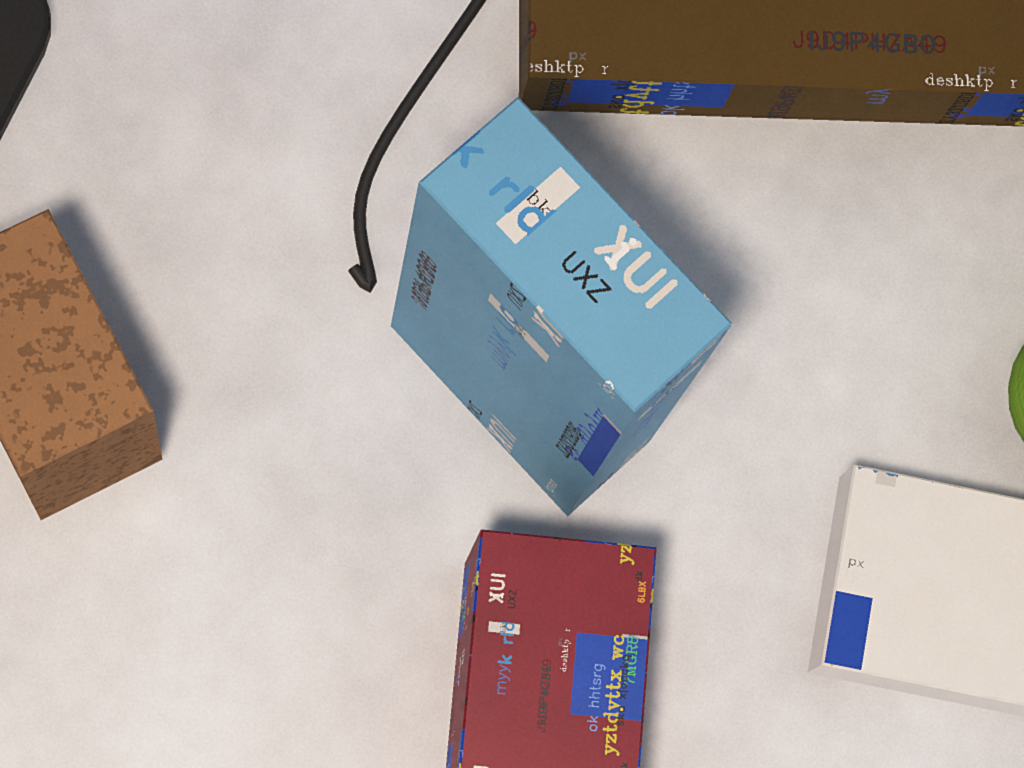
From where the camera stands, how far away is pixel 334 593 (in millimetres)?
949

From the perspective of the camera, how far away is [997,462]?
0.982 m

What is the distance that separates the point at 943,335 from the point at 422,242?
236mm

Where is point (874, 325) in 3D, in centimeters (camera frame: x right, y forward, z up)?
(13.2, 98.9, 2.1)

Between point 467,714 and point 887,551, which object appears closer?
point 467,714

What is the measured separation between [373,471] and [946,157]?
0.244 m

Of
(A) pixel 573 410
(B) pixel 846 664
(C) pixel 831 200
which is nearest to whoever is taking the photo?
(A) pixel 573 410

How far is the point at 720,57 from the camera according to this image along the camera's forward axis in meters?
0.966

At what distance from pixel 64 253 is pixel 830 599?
0.289 metres

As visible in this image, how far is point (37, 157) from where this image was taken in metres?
0.974

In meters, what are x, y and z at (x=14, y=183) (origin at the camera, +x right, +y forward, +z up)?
(-0.179, 0.971, 0.072)

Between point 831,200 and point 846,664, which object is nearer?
point 846,664

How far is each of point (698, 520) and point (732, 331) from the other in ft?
0.233

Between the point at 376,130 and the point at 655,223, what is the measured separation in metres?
0.107

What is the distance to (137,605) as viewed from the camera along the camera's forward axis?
942 millimetres

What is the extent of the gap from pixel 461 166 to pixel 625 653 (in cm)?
17.9

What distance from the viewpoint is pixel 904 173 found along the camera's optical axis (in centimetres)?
100.3

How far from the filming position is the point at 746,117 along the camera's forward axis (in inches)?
39.41

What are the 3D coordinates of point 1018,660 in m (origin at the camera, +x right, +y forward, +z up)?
(0.176, 0.940, -0.096)

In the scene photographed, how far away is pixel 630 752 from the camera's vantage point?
0.873m

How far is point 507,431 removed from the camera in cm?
94.2

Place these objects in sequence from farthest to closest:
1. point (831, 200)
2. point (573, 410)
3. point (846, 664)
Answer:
point (831, 200) → point (846, 664) → point (573, 410)
